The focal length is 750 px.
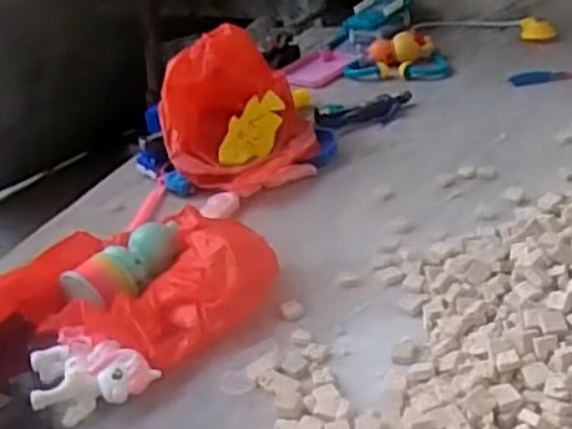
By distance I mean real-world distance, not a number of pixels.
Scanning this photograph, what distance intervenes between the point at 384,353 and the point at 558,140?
0.368 metres

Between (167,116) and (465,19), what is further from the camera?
(465,19)

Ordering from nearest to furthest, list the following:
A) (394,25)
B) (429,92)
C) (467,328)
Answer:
(467,328)
(429,92)
(394,25)

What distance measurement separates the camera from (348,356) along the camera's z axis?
55.1cm

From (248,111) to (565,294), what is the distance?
41.4cm

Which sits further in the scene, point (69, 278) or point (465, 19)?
point (465, 19)

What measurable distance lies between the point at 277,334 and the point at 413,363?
0.111 m

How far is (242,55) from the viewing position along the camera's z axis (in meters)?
0.811

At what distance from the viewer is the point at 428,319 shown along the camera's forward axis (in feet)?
1.850

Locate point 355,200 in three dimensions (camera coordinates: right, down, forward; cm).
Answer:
(6.9, -1.4, 74.1)

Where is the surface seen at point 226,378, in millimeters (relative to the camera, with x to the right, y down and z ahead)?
(-44, 120, 547)

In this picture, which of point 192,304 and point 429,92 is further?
point 429,92

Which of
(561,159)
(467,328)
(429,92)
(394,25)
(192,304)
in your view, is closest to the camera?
(467,328)

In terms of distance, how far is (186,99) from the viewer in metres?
0.774

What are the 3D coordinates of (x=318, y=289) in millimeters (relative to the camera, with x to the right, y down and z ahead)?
(27, 63, 627)

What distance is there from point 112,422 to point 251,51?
0.451 meters

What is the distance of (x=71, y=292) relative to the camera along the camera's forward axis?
0.609m

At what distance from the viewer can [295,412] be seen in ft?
1.645

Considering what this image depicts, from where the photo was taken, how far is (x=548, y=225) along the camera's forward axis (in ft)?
1.952

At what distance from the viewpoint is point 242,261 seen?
0.592 meters

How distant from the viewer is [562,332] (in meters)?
0.496

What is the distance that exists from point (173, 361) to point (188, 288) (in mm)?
64

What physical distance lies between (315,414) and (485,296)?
0.159 meters
